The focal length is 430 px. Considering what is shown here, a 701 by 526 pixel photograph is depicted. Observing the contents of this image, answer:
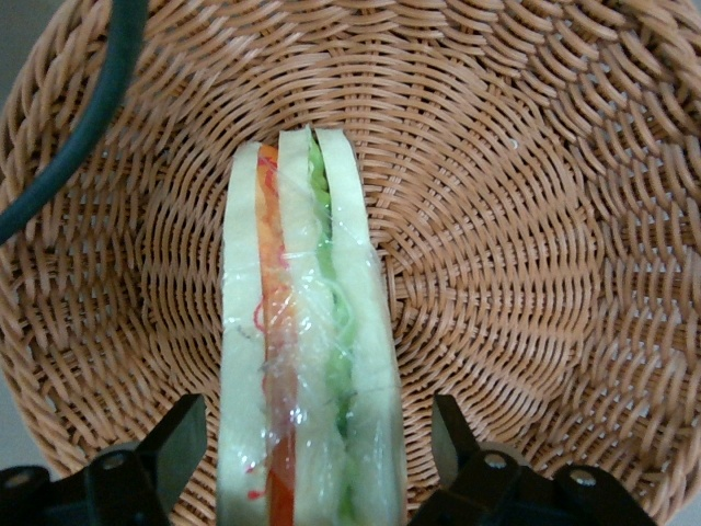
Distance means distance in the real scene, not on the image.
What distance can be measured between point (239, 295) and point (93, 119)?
0.195 ft

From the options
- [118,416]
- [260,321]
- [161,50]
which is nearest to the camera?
[260,321]

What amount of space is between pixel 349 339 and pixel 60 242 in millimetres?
134

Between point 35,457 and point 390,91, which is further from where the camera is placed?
point 35,457

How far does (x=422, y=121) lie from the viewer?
0.179m

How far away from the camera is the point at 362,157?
0.600ft

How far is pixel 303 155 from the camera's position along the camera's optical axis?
159 mm

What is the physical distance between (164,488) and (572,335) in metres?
0.174

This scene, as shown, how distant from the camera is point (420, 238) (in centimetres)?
18.9

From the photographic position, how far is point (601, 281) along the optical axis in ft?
0.627

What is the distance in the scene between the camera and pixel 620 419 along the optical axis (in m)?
0.178

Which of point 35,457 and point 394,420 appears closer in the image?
point 394,420

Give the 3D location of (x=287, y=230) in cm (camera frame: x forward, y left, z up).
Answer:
(14.0, 2.2, 1.3)

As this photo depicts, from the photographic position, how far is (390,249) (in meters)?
0.191

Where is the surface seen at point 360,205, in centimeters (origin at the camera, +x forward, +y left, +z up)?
(15.0, -0.3, 2.2)

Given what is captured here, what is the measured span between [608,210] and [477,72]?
81mm

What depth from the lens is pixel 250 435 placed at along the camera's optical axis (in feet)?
0.363

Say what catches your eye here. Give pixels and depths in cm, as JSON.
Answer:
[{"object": "sandwich", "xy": [301, 351], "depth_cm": 12.0}, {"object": "basket weave", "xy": [504, 219], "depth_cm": 18.5}]
